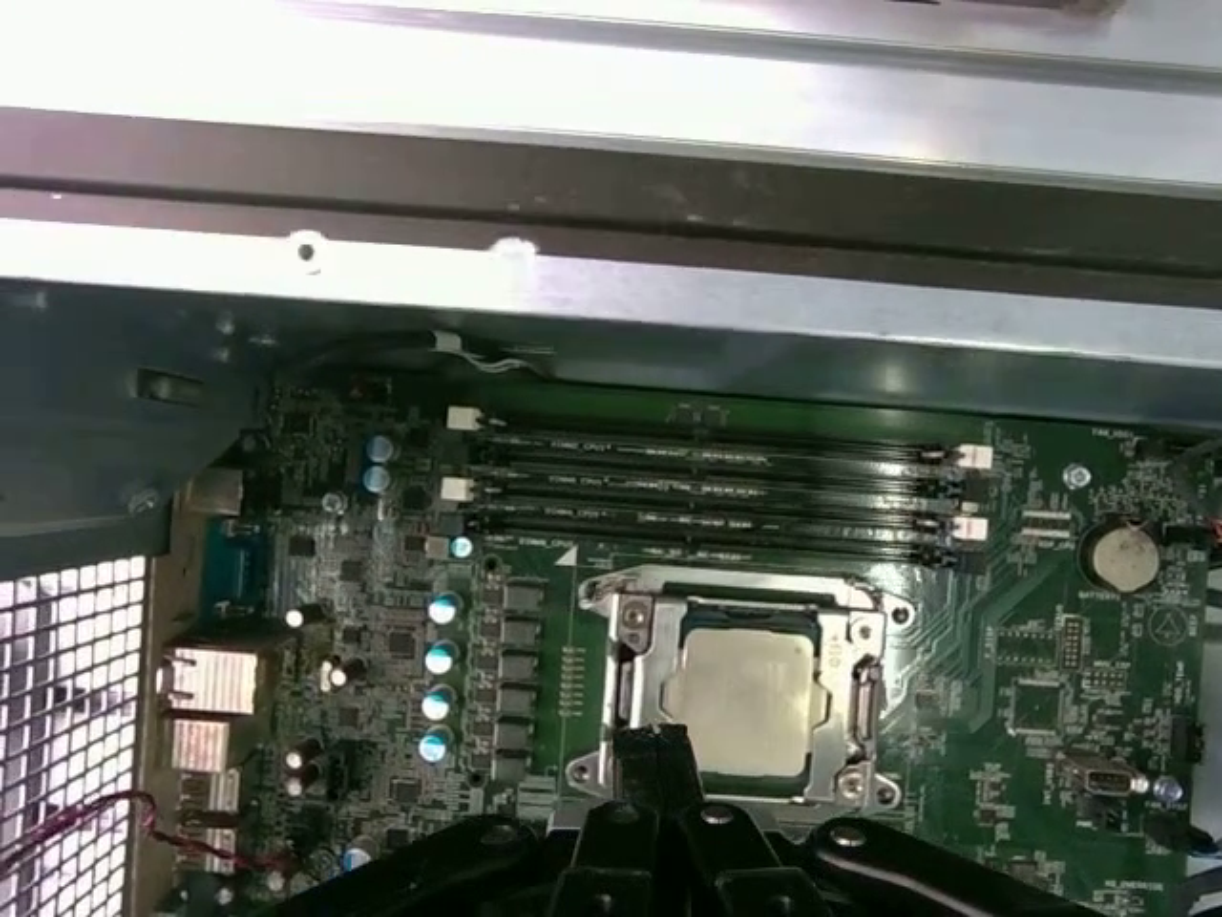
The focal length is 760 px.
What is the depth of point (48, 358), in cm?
11.8
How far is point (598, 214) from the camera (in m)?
0.082
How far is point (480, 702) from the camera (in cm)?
23.1
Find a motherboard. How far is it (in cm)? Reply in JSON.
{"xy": [909, 619], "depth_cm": 23.2}
